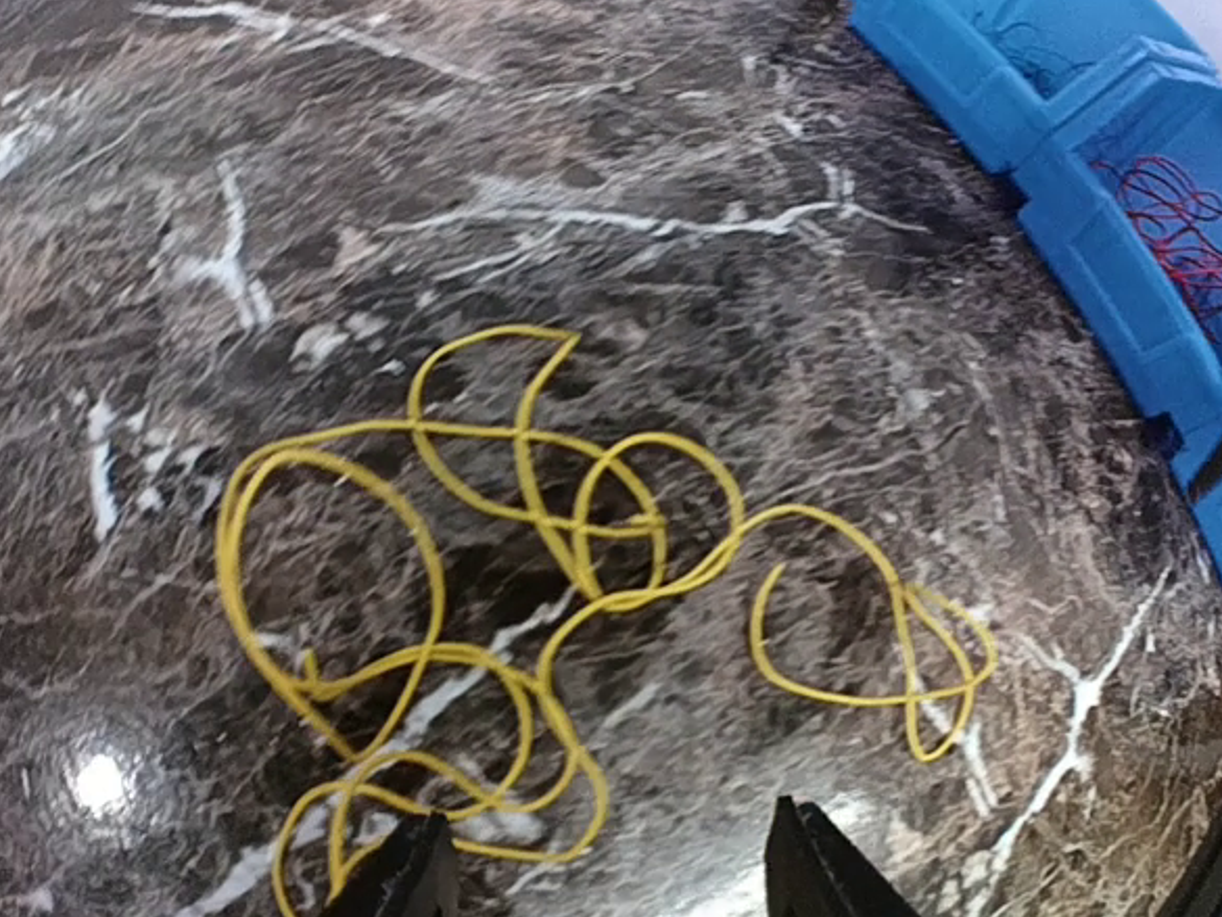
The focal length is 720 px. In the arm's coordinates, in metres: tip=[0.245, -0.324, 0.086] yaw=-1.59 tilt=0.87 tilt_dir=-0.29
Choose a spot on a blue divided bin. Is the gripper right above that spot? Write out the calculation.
Blue divided bin: pixel (1012, 90)
Going straight down, the gripper lands at: (517, 810)
Gap right in the picture ~ 0.209 m
Gap up in the picture ~ 0.281 m
Picture right, in the arm's axes = (cos(yaw), sin(yaw)) = (cos(-1.59), sin(-1.59)) = (-0.019, -1.000)
Picture up, in the arm's axes = (-sin(yaw), cos(yaw)) = (1.000, -0.019)
Move = gap right * picture right + gap up * picture up = 0.209 * (-0.019, -1.000) + 0.281 * (1.000, -0.019) = (0.277, -0.214) m
Target = tip + move = (0.245, -0.324) + (0.277, -0.214) = (0.522, -0.538) m
Distance to move = sqrt(0.277**2 + (-0.214)**2) = 0.350 m
Lined up (within 0.02 m)? 0.350 >= 0.02, so no
